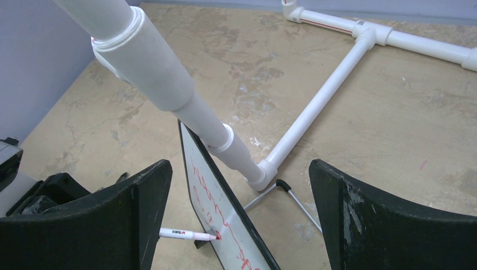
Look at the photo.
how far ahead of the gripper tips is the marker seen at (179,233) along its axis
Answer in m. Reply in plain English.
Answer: Approximately 0.033 m.
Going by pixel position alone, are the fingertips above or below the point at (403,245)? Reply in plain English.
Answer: The fingertips appear above the point at (403,245) in the photo.
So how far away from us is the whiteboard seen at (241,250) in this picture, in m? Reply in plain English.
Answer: Estimated at 0.218 m.
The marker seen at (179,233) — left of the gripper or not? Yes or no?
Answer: yes
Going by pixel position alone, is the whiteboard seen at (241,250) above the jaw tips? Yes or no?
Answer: No.
